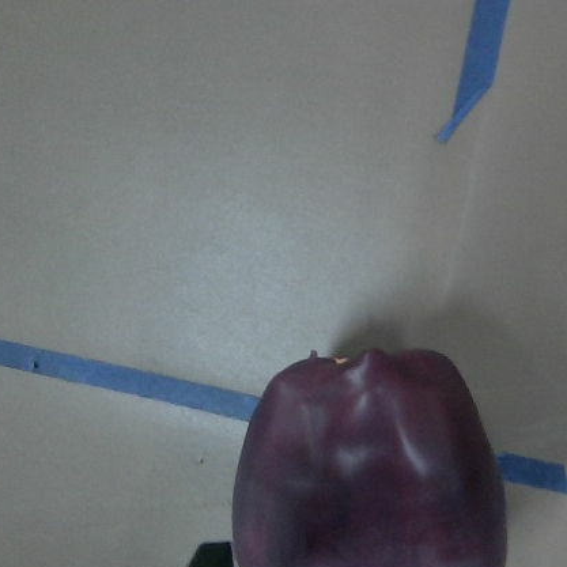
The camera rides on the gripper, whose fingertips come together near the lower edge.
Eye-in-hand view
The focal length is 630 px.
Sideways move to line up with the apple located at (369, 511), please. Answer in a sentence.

The lateral move that lines the hand up with the apple located at (369, 511) is 0.013 metres left.

